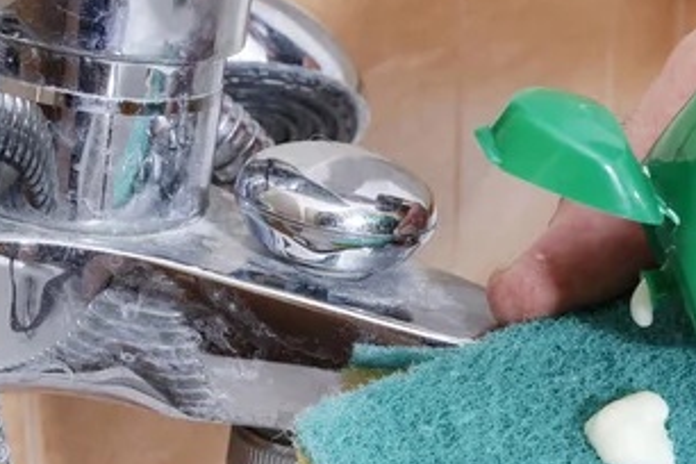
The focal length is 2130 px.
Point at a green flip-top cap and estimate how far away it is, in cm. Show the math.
Pixel: (572, 153)
Edges: (501, 114), (674, 217)
Size in pixels = √((674 - 501)² + (217 - 114)²) = 201 px
True size ≈ 2.9 cm
Distance from the camera = focal length × true size / size in pixels = 2130 × 2.9 / 201 = 30.7 cm
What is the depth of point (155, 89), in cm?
31.3
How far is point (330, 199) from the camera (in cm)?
32.2
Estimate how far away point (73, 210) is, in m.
0.322
